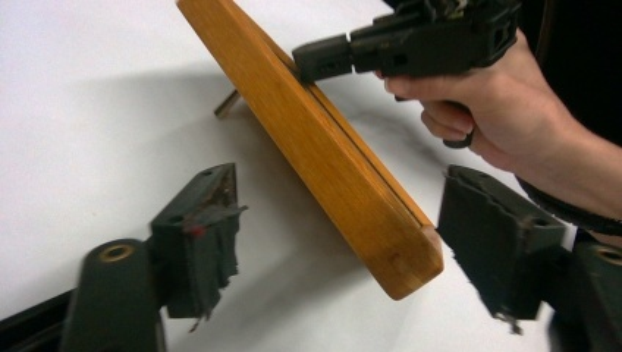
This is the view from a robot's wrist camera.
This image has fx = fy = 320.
* **less depth (the point at column 222, row 62 vs the small strut at column 226, row 104):** the point at column 222, row 62
* **less depth (the point at column 159, row 49 vs the point at column 292, row 144):** the point at column 292, row 144
* **less depth (the point at column 109, row 184 vs the point at column 260, row 203):** the point at column 109, row 184
